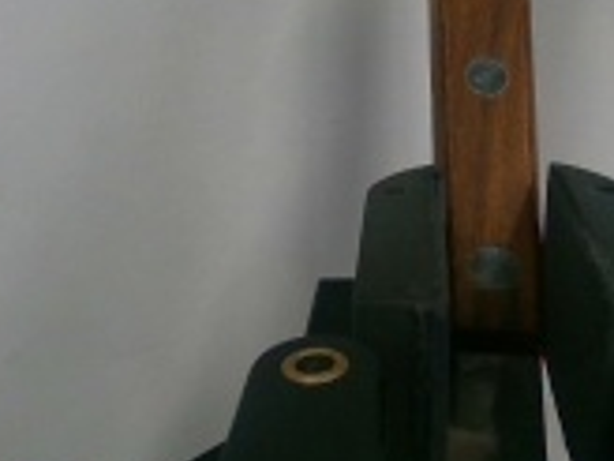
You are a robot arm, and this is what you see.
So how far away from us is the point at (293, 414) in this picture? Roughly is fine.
6 cm from the camera.
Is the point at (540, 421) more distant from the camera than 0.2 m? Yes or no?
No.
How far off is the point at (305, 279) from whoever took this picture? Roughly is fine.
It's about 15 cm away.
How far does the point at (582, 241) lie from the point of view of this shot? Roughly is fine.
Depth: 8 cm.
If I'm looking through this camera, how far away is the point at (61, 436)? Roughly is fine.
14 cm.
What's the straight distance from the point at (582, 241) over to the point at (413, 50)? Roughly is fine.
10 cm or so.
